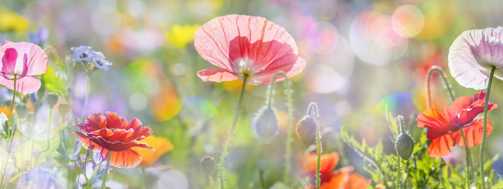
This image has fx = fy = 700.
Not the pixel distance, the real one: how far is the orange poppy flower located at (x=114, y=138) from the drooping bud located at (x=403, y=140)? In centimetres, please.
17.4 centimetres
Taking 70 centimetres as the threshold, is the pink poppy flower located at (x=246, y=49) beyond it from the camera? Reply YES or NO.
NO
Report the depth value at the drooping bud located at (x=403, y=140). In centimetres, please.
42.2 centimetres
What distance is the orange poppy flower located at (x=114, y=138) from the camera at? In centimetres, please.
41.7 centimetres
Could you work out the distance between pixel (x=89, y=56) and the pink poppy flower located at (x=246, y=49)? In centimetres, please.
10.8 centimetres
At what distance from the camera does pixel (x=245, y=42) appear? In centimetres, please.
43.5 centimetres
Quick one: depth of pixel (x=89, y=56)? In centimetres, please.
46.4 centimetres
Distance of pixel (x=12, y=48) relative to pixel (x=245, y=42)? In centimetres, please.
14.0 centimetres
